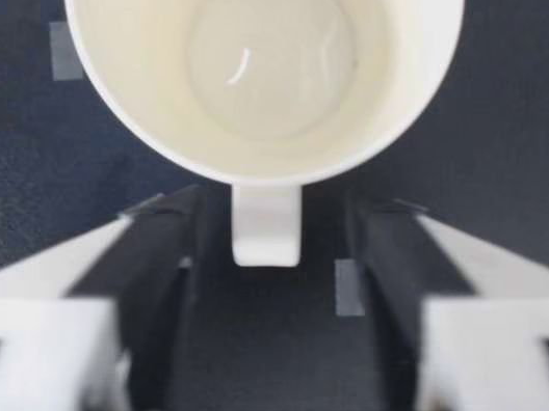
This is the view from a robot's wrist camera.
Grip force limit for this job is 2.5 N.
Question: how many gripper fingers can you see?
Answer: two fingers

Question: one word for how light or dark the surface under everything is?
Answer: Dark

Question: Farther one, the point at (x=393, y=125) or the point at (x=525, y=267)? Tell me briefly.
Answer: the point at (x=393, y=125)

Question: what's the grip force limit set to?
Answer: The grip force limit is 2.5 N.

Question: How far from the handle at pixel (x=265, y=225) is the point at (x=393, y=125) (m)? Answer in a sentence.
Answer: I get 0.036 meters.

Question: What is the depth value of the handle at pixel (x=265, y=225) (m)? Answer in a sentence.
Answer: It's 0.150 meters away.

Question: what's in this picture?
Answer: A cream cup with a white handle seen from above, with blurry black and white gripper fingers on either side of the handle.

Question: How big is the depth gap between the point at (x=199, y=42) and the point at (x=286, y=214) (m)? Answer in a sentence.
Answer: It's 0.064 meters farther away.

